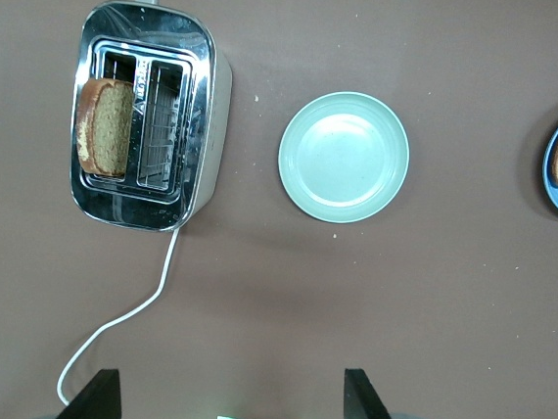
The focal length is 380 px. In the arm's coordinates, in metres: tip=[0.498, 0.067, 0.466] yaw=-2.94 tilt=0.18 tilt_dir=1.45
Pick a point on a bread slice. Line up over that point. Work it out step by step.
Bread slice: pixel (105, 102)
Spot straight below the gripper: (268, 195)
Offset right in the picture ≈ -0.163 m
Offset up in the picture ≈ 0.135 m
Picture right, in the arm's axes = (cos(yaw), sin(yaw)) = (cos(-2.94), sin(-2.94)) = (-0.980, -0.200)
Picture up, in the arm's axes = (-sin(yaw), cos(yaw)) = (0.200, -0.980)
Move = offset right × picture right + offset up × picture up = -0.163 × (-0.980, -0.200) + 0.135 × (0.200, -0.980) = (0.187, -0.100) m
New position = tip + move = (0.498, 0.067) + (0.187, -0.100) = (0.685, -0.033) m
Length of the move = √(0.187² + (-0.100)²) = 0.212 m
Lined up already (within 0.02 m)? 0.212 ≥ 0.02, so no
